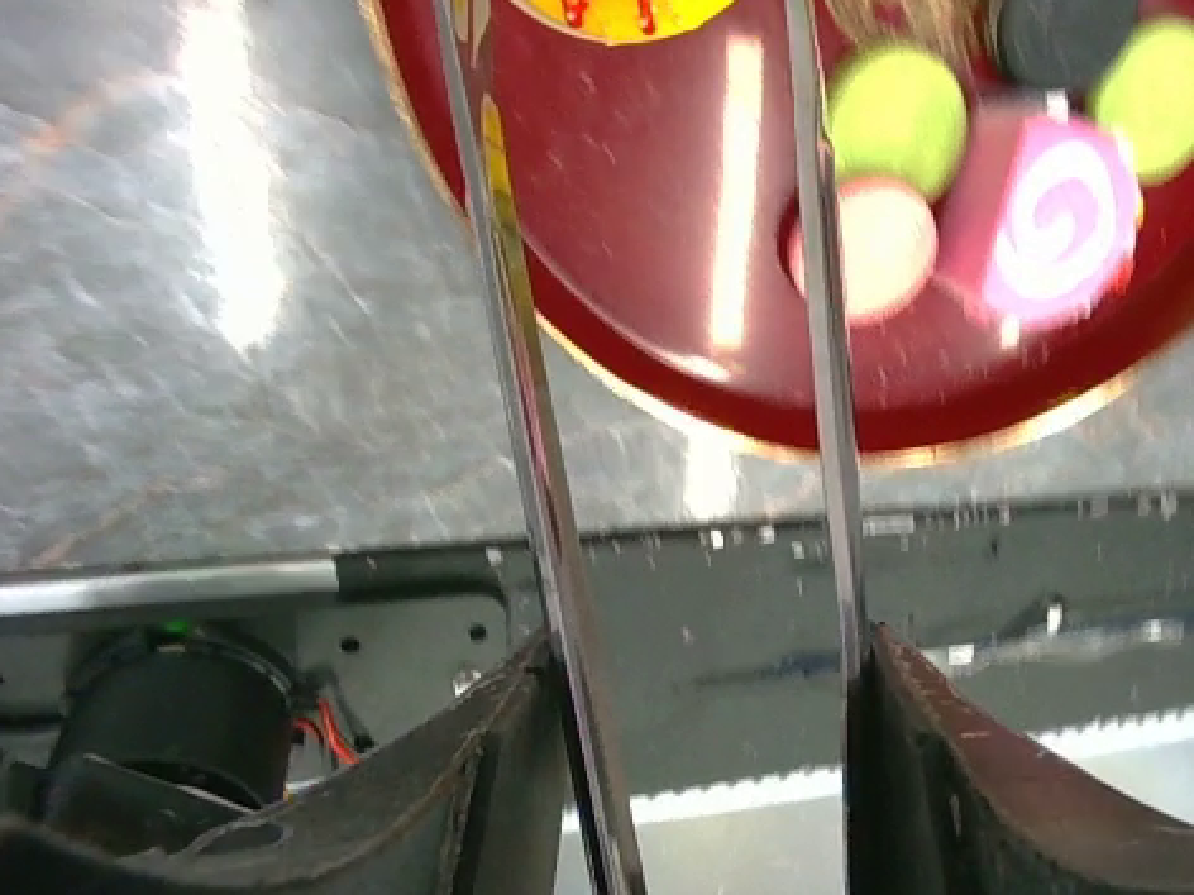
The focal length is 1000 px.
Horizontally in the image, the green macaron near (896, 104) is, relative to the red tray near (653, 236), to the right.
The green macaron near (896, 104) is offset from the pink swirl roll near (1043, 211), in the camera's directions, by 1.6 inches to the left, 1.2 inches up and 0.0 inches forward.
